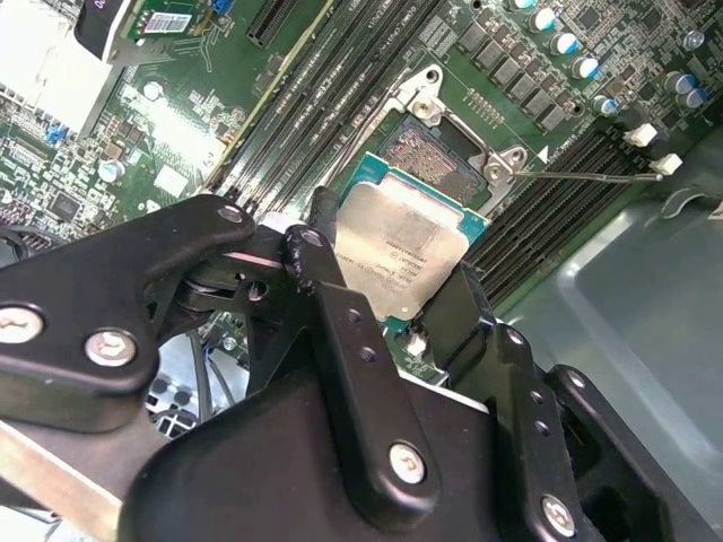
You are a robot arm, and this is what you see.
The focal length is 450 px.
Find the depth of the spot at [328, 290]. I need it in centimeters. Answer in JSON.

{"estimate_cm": 9.1}

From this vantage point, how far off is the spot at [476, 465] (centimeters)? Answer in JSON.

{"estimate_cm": 7.8}

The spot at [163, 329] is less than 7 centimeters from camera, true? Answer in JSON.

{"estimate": false}

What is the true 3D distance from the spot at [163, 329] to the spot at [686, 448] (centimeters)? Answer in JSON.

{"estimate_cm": 16.6}

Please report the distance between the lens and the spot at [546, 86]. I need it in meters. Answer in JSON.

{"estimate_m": 0.200}

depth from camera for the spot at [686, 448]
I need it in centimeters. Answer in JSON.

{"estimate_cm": 14.6}

